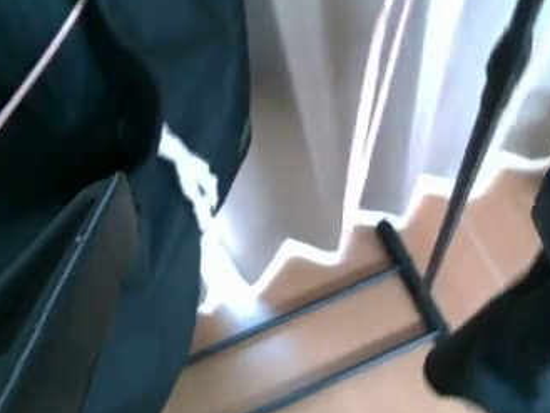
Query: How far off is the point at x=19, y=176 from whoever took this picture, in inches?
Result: About 12 in.
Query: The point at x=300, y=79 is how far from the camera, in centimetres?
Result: About 67 cm.
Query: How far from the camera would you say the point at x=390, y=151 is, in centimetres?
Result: About 94 cm.
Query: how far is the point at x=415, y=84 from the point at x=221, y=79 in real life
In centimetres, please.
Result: About 43 cm.
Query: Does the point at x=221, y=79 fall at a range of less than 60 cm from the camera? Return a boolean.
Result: True
